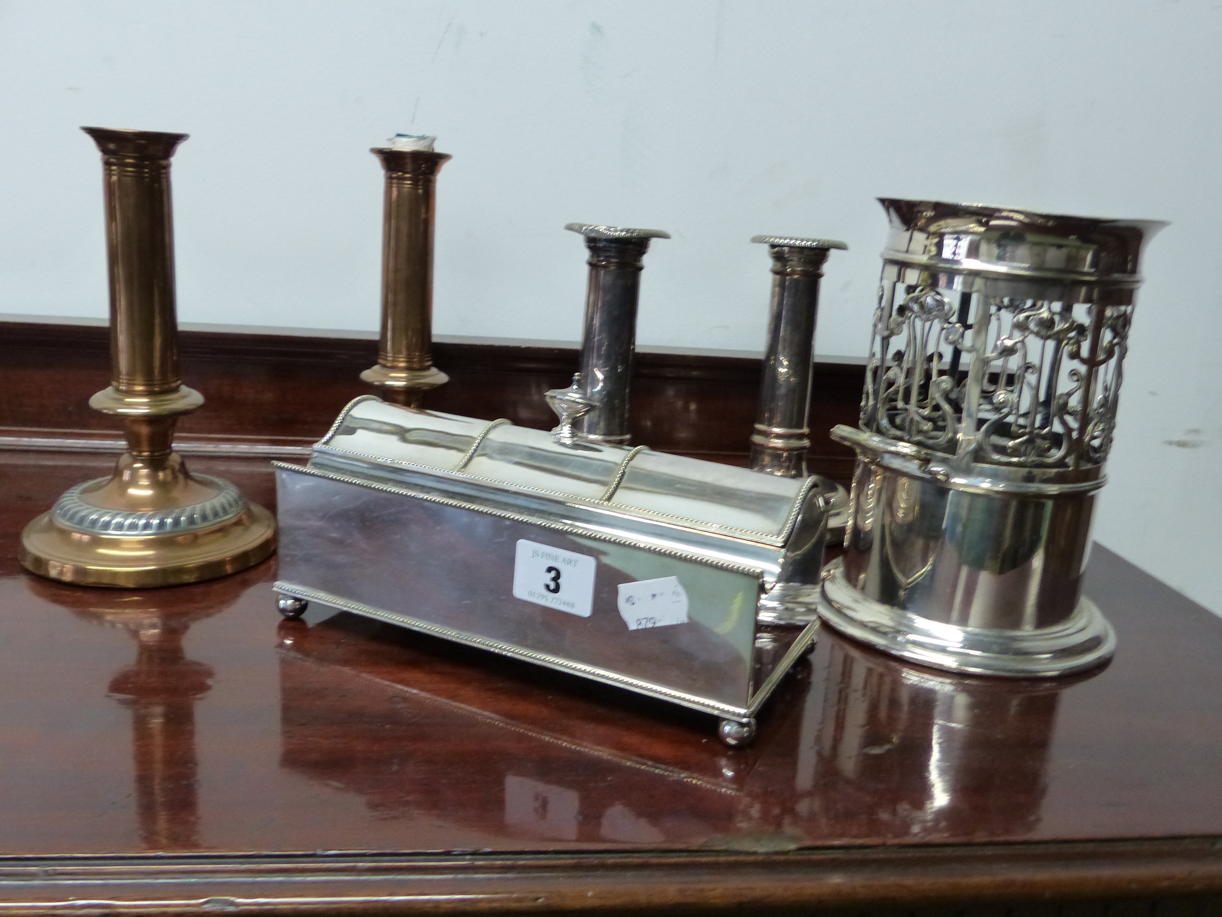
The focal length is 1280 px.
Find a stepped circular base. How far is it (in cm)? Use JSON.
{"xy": [967, 641], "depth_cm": 55.9}
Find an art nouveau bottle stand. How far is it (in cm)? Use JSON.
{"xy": [985, 439], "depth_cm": 54.5}
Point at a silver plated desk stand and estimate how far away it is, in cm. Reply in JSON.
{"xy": [553, 551], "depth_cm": 50.6}
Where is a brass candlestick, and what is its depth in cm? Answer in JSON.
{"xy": [148, 406], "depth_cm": 58.9}
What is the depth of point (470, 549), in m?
0.52
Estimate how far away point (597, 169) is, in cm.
75.9
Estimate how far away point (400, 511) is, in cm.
53.4
